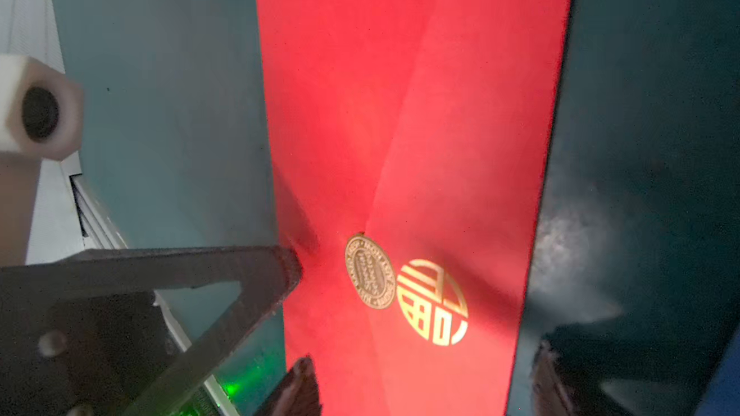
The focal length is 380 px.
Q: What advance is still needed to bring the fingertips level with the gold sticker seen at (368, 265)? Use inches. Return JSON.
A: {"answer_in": 1.4}
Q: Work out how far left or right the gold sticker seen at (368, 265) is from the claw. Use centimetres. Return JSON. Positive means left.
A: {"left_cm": 1.7}
